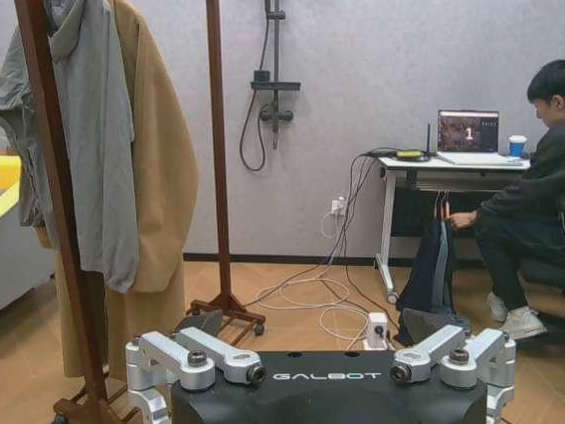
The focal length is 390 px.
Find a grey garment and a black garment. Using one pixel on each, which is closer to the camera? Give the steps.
Grey garment: pixel (81, 23), depth ≈ 82.7 cm
Black garment: pixel (507, 239), depth ≈ 163.2 cm
Compare the depths: 82.7 < 163.2
Closer: grey garment
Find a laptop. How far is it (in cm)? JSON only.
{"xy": [468, 132], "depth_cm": 212.8}
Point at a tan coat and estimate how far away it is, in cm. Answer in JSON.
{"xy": [165, 167], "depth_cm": 94.0}
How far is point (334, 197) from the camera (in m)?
2.46
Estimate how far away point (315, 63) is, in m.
2.22
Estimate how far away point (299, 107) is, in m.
2.30
